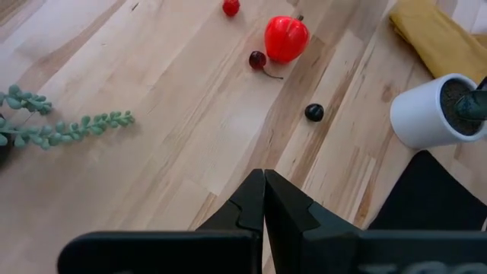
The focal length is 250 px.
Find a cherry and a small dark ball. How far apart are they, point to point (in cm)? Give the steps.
Cherry: pixel (257, 59), depth ≈ 31.7 cm
Small dark ball: pixel (315, 110), depth ≈ 32.5 cm
Difference across the image ≈ 10.0 cm
Depth difference = 32.5 - 31.7 = 0.8 cm
Straight-line distance = sqrt(difference across the image^2 + depth difference^2) = sqrt(10.0^2 + 0.8^2) = 10.0 cm
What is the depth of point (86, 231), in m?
0.244
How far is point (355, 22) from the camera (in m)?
0.402
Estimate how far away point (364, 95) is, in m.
0.378
